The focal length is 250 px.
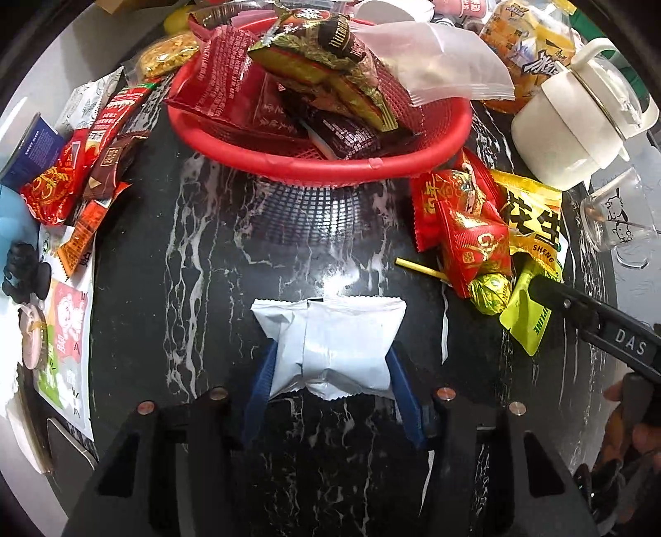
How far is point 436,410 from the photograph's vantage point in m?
0.070

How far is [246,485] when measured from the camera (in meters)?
0.110

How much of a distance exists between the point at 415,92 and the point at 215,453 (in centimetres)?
14.7

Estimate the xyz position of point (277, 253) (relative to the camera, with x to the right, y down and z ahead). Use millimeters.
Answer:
(-29, -14, 138)

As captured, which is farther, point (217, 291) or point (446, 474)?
point (217, 291)

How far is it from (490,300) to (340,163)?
113 mm

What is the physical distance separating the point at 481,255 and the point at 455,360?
0.218 feet

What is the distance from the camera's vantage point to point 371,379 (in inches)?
3.85

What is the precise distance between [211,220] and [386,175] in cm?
10.3

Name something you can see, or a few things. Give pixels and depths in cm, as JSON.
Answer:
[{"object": "black marble table", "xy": [198, 256], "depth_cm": 13.3}, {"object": "white packet", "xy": [331, 343], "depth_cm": 9.8}, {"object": "yellow peanut bag", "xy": [533, 215], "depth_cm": 13.2}]

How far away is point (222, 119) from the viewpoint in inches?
3.75

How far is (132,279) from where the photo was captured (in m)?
0.124

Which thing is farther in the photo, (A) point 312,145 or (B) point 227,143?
(A) point 312,145

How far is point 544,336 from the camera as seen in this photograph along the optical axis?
0.492 feet

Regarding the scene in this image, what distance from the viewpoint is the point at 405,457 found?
124mm

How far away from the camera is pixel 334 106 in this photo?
0.121 metres

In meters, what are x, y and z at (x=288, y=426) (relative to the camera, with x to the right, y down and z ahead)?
(-0.023, 0.080, 0.121)

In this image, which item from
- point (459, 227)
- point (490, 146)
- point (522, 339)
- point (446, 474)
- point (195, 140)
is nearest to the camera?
point (446, 474)
